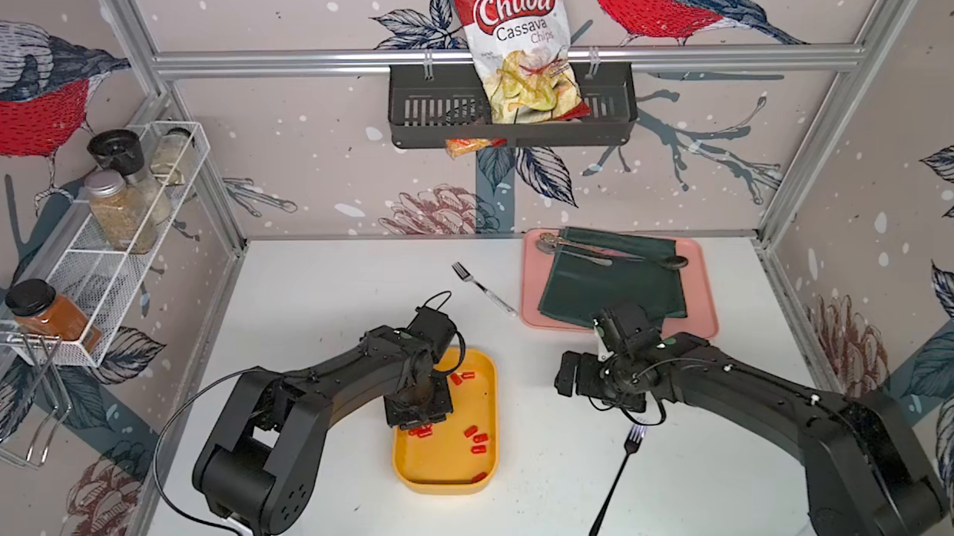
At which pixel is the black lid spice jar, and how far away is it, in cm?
(120, 149), 74.8 cm
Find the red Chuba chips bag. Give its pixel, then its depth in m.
(515, 10), 0.830 m
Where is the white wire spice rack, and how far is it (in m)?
(68, 319), 0.638 m
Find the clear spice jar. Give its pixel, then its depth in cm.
(173, 150), 87.7 cm
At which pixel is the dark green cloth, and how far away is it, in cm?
(578, 288), 114.9 cm
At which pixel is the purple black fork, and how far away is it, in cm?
(636, 435), 92.8 cm
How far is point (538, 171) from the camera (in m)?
1.178
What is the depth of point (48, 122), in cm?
75.8
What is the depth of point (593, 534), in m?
0.835
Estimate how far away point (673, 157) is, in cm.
116.0
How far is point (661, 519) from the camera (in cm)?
85.3
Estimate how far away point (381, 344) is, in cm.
68.3
